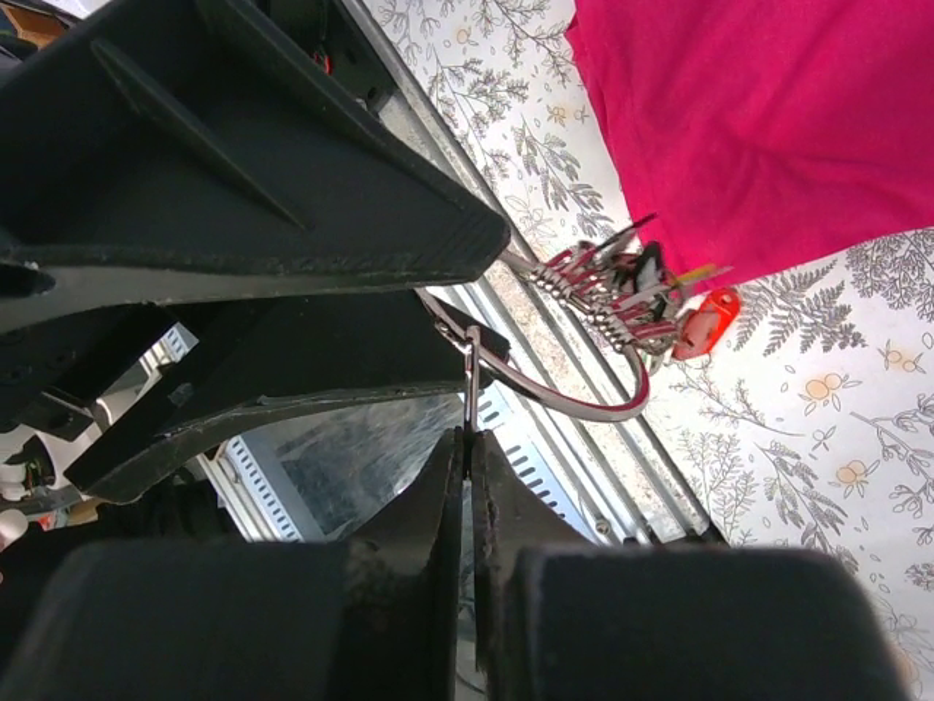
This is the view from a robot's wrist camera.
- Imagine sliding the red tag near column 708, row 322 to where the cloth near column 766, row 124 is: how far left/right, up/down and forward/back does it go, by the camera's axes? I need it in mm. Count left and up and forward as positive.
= [-10, 104, -56]
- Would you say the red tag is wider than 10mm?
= yes
